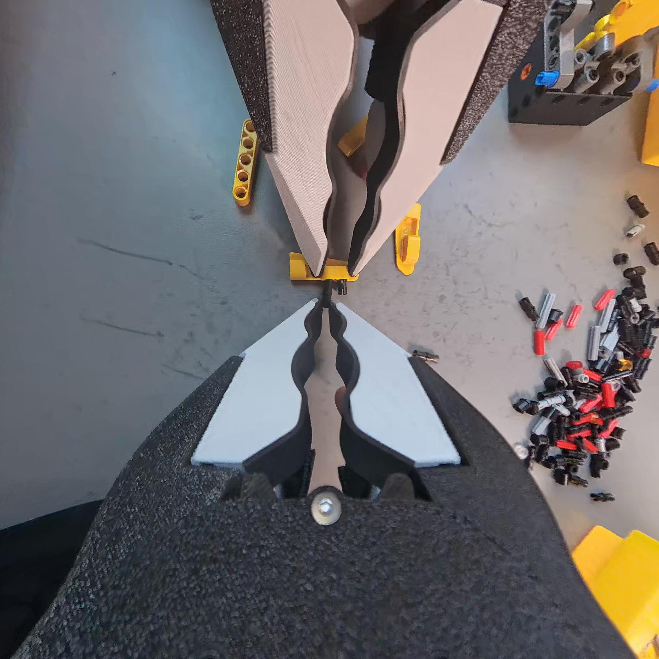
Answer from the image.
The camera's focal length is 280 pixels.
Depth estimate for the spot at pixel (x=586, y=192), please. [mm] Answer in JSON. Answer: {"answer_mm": 181}
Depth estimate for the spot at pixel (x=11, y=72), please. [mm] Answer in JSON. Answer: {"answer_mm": 123}
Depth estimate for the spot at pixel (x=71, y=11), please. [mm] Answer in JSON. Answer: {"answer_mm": 126}
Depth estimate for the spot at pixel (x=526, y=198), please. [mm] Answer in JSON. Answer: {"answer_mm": 174}
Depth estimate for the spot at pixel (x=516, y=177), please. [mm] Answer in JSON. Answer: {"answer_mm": 172}
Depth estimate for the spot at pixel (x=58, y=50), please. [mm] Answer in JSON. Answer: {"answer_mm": 126}
